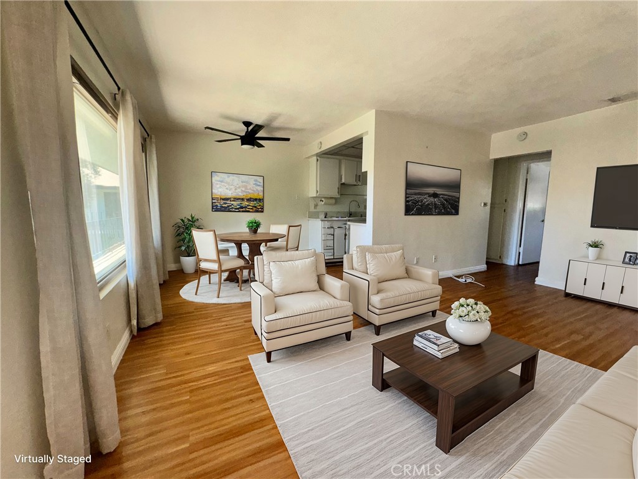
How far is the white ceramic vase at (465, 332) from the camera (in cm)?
175.4
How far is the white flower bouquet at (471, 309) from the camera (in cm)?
177.1
